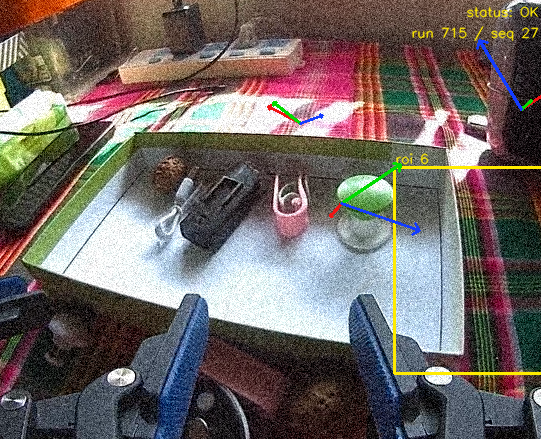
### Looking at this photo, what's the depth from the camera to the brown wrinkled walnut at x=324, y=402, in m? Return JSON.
{"result_m": 0.133}

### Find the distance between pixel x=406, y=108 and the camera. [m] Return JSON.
{"result_m": 0.341}

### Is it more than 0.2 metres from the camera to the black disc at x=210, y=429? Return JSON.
{"result": false}

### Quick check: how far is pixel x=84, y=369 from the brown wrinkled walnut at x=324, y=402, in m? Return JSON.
{"result_m": 0.135}

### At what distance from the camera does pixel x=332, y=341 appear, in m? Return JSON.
{"result_m": 0.142}

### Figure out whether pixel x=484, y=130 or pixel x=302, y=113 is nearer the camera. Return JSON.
{"result": "pixel x=484, y=130"}

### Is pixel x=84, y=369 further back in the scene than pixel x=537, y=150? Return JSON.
{"result": false}

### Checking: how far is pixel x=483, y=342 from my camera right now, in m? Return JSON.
{"result_m": 0.165}

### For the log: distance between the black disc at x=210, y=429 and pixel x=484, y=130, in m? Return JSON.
{"result_m": 0.311}

